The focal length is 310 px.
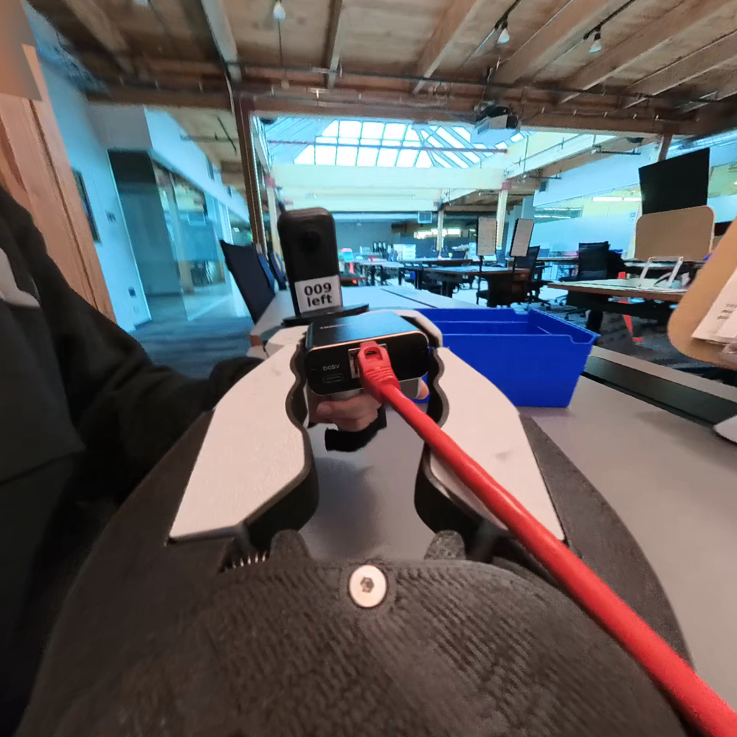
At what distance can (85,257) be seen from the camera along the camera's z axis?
26.64 inches

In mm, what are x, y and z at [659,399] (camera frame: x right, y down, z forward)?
(410, 45, 441)

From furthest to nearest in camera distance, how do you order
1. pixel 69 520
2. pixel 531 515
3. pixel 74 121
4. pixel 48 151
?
pixel 74 121, pixel 48 151, pixel 69 520, pixel 531 515

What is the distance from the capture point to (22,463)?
0.591 ft

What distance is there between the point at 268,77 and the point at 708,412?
19.145 ft

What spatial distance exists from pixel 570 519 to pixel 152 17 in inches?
220.90

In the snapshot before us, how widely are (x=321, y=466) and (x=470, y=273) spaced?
130.68 inches

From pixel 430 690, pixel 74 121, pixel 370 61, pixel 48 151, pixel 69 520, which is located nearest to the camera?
pixel 430 690

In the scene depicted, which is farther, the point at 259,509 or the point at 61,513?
the point at 61,513

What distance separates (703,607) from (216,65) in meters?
5.748

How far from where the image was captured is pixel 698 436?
1.158 feet

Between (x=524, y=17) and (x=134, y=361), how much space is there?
5.527m

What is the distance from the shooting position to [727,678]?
0.499ft

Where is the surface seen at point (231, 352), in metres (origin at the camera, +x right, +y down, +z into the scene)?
(-1.456, -0.157, 3.303)

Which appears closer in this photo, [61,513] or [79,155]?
[61,513]

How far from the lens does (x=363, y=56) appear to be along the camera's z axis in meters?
4.195

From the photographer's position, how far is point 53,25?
3.313 m

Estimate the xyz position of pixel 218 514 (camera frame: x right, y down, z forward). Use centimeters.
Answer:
(-3.1, 3.0, 6.4)

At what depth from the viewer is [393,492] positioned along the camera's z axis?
0.276 metres

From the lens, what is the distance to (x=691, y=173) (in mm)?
1374

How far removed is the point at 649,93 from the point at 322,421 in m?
7.525

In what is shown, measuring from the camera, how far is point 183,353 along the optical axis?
3.297 metres
